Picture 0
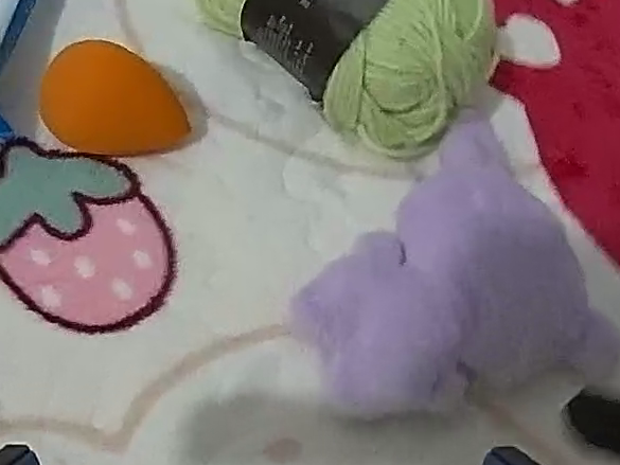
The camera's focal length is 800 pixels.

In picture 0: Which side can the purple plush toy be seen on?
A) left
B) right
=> B) right
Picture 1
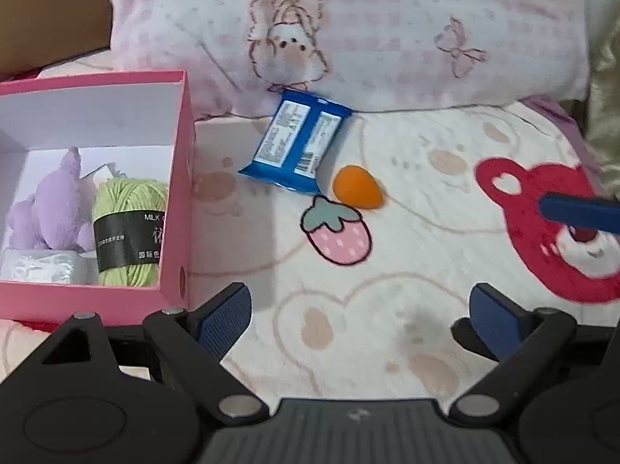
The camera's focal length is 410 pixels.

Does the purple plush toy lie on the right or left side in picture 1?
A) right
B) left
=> B) left
